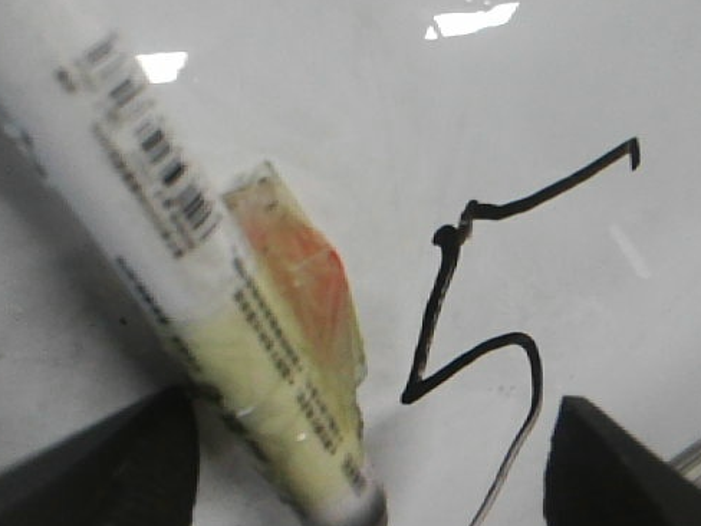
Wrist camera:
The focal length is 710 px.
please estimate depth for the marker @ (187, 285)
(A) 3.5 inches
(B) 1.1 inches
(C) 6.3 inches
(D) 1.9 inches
A
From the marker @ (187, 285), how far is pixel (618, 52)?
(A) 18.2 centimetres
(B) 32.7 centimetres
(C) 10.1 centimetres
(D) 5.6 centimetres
C
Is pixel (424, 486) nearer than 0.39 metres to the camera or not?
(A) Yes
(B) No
A
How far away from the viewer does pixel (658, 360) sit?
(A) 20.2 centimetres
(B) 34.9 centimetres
A
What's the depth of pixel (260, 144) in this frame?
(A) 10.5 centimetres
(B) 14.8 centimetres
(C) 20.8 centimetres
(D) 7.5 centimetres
A
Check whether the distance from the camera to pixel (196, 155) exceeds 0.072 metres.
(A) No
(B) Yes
B
